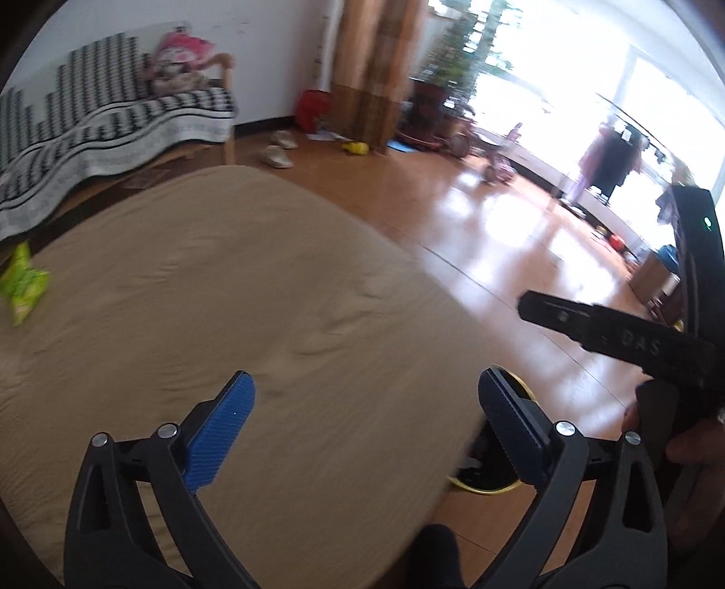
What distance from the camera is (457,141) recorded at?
2146 millimetres

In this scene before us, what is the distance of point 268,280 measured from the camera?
0.25m

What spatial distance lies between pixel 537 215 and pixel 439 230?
1.19m

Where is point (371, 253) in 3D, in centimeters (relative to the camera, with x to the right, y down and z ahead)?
(0.8, -4.6, 30.9)

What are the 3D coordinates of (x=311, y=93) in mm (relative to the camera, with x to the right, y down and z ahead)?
(-415, -1607, 1780)

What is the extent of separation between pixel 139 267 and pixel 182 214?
0.330 feet

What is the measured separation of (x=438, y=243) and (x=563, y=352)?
71.0 centimetres

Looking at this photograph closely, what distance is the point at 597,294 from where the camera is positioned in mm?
1294

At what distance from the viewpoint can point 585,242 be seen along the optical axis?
1817mm

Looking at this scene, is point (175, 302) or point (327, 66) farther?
point (327, 66)

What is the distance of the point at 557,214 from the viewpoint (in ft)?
6.66

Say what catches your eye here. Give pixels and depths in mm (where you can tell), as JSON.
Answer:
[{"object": "tan-covered table", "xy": [204, 281], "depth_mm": 234}, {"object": "green snack wrapper", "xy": [25, 286]}]

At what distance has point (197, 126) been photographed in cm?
76.1

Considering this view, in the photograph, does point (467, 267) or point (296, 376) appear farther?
point (467, 267)

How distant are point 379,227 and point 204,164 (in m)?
1.11

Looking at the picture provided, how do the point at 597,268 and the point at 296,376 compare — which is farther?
the point at 597,268

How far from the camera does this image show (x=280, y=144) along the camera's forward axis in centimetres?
158.4

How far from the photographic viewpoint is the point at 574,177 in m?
1.95
